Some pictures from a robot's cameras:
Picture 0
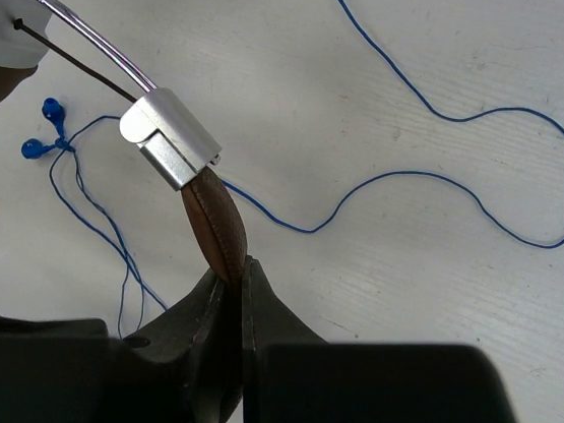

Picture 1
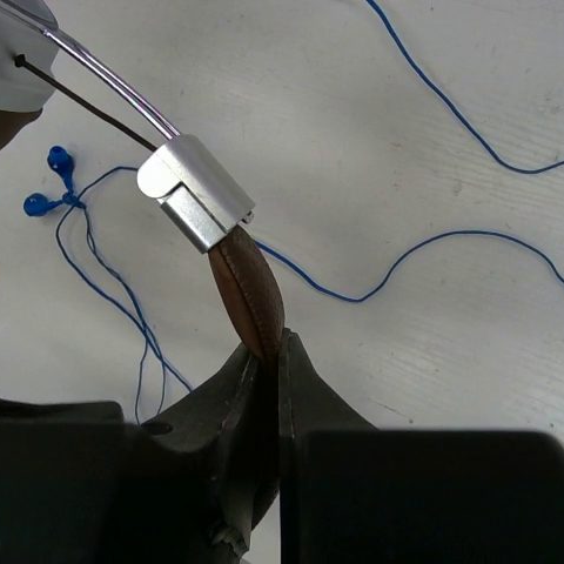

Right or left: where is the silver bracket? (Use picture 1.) left
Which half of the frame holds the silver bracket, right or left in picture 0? left
